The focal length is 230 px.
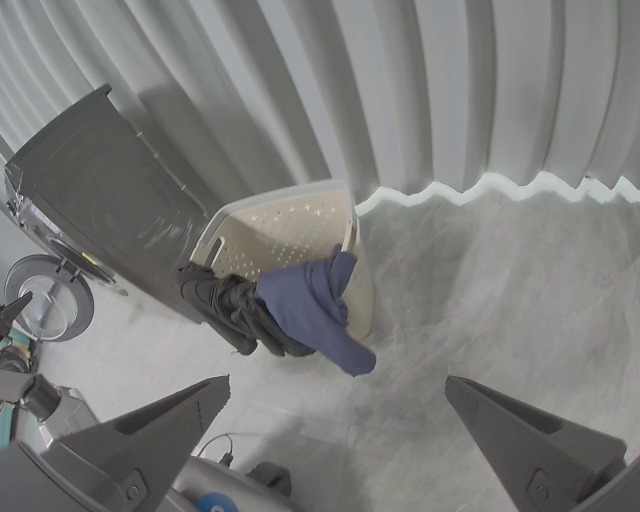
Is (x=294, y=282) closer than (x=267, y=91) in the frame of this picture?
Yes

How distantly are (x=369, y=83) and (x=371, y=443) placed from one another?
0.95 meters

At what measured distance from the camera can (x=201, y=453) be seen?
0.54 m

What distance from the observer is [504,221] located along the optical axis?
651mm

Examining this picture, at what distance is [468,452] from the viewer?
34.7 centimetres

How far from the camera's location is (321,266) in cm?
33.0

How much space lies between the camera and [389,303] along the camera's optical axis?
0.64m

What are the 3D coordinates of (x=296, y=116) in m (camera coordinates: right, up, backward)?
(-0.082, 0.460, -0.697)

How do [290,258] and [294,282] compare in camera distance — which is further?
[290,258]

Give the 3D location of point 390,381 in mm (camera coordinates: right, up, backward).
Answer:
(173, -312, -513)

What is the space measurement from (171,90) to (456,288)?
1.18 metres

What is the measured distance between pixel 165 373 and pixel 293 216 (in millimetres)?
831

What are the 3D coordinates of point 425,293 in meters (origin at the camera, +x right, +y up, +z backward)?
(0.301, -0.107, -0.618)

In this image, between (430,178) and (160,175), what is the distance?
3.206 feet

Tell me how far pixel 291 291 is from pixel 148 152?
743 mm

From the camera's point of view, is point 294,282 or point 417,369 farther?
point 417,369

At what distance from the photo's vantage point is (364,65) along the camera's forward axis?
1.745 ft

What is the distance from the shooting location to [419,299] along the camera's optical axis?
61.8 cm

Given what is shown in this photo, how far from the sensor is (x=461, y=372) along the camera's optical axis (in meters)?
0.46

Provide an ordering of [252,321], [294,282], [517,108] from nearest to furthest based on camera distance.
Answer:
[294,282]
[252,321]
[517,108]

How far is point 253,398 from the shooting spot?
2.000 ft

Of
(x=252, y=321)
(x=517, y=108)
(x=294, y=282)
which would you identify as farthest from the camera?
(x=517, y=108)

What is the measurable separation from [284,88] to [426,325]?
2.648ft
